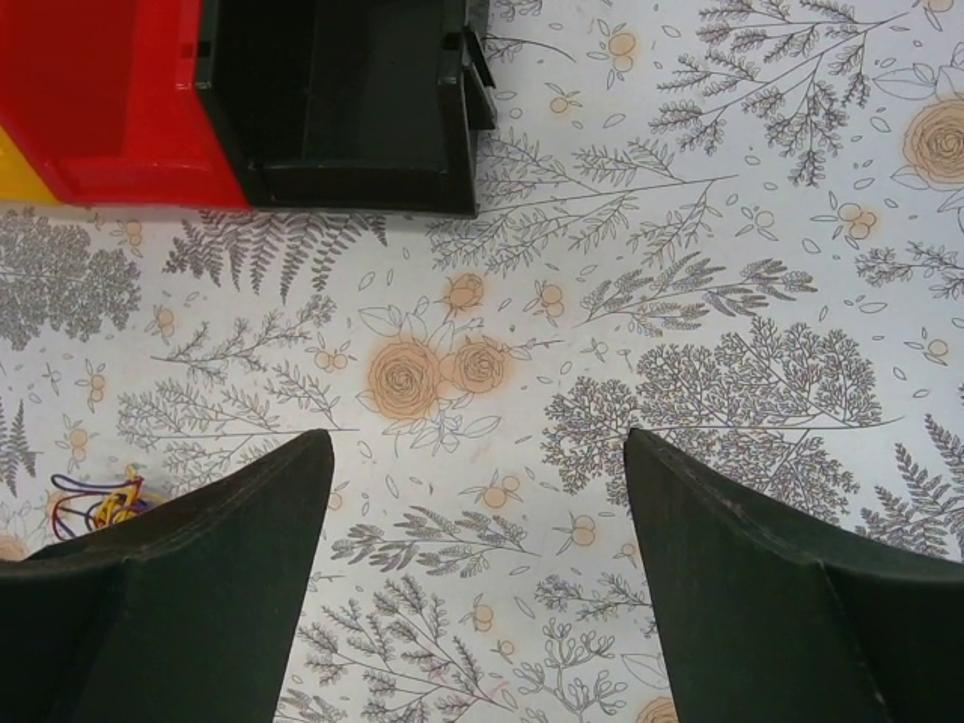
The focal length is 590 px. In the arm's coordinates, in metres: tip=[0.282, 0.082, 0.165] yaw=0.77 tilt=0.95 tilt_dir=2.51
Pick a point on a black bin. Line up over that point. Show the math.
Black bin: at (342, 104)
Going straight down, the gripper lands at: (549, 423)
Error right in the image ≈ -0.112 m
Error up in the image ≈ 0.172 m
Image right, in the arm's axes = (cos(yaw), sin(yaw)) = (cos(0.77), sin(0.77)) = (0.718, 0.696)
Image up, in the arm's axes = (-sin(yaw), cos(yaw)) = (-0.696, 0.718)
Move = error right · image right + error up · image up = -0.112 · (0.718, 0.696) + 0.172 · (-0.696, 0.718) = (-0.200, 0.046) m
Target = tip + move = (0.282, 0.082) + (-0.200, 0.046) = (0.082, 0.128) m
Length of the move = √((-0.200)² + 0.046²) = 0.205 m
Lined up already (within 0.02 m)? 0.205 ≥ 0.02, so no
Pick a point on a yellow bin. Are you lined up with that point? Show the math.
Yellow bin: at (21, 184)
Going straight down, the gripper lands at: (549, 423)
Error right in the image ≈ -0.289 m
Error up in the image ≈ 0.130 m
Image right, in the arm's axes = (cos(yaw), sin(yaw)) = (cos(0.77), sin(0.77)) = (0.718, 0.696)
Image up, in the arm's axes = (-sin(yaw), cos(yaw)) = (-0.696, 0.718)
Move = error right · image right + error up · image up = -0.289 · (0.718, 0.696) + 0.130 · (-0.696, 0.718) = (-0.298, -0.108) m
Target = tip + move = (0.282, 0.082) + (-0.298, -0.108) = (-0.016, -0.026) m
Length of the move = √((-0.298)² + (-0.108)²) = 0.317 m
Lined up (within 0.02 m)? 0.317 ≥ 0.02, so no
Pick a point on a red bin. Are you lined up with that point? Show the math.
Red bin: at (101, 112)
Going straight down, the gripper lands at: (549, 423)
Error right in the image ≈ -0.248 m
Error up in the image ≈ 0.172 m
Image right, in the arm's axes = (cos(yaw), sin(yaw)) = (cos(0.77), sin(0.77)) = (0.718, 0.696)
Image up, in the arm's axes = (-sin(yaw), cos(yaw)) = (-0.696, 0.718)
Move = error right · image right + error up · image up = -0.248 · (0.718, 0.696) + 0.172 · (-0.696, 0.718) = (-0.298, -0.049) m
Target = tip + move = (0.282, 0.082) + (-0.298, -0.049) = (-0.016, 0.033) m
Length of the move = √((-0.298)² + (-0.049)²) = 0.302 m
Lined up (within 0.02 m)? 0.302 ≥ 0.02, so no
